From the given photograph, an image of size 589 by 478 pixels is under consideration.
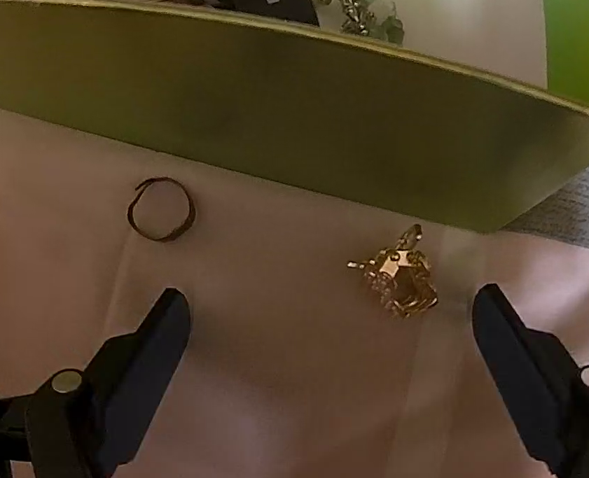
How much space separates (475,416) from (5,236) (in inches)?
6.43

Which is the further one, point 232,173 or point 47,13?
point 232,173

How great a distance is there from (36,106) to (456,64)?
135 mm

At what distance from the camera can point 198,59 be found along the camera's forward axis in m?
0.07

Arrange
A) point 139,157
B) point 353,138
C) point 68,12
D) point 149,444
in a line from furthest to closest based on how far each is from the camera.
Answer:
point 139,157 > point 149,444 > point 353,138 > point 68,12

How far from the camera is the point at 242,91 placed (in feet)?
0.27

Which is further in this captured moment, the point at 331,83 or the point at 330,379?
the point at 330,379

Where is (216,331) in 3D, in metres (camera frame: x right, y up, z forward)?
(-0.023, -0.027, 0.121)

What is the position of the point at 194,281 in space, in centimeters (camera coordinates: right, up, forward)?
(-2.9, -1.3, 12.4)

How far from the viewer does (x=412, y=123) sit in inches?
3.03

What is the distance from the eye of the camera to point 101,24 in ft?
0.23

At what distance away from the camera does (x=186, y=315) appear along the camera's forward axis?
11.5 centimetres

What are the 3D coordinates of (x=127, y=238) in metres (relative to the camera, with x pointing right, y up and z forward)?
(-0.052, -0.001, 0.128)

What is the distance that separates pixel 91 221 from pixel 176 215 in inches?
1.17

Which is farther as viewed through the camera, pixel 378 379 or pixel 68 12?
pixel 378 379

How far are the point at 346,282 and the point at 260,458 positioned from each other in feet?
0.19

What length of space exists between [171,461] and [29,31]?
0.391ft

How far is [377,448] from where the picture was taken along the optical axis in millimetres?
112

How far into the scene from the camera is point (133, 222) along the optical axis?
12.9cm

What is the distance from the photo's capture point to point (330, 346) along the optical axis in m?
0.12

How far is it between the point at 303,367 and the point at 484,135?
0.08 metres

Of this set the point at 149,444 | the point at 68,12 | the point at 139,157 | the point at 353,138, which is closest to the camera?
the point at 68,12

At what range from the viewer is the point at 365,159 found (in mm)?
98
